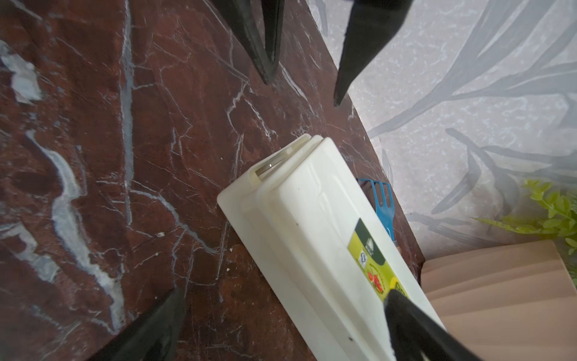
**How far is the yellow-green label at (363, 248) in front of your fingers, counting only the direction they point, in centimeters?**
5

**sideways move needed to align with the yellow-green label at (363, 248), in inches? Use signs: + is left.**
-2

